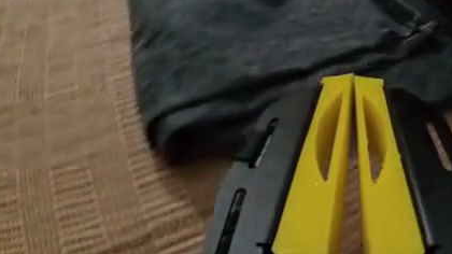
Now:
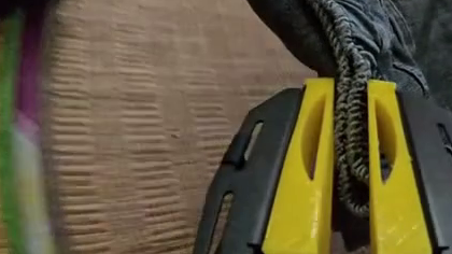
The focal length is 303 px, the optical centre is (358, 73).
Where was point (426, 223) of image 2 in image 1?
on the gripper
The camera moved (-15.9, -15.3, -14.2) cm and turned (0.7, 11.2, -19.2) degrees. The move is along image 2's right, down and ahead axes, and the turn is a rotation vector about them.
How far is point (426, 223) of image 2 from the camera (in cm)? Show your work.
Match in image 1: it moves with the camera, so can't triangulate
Depth ≈ 6.9 cm
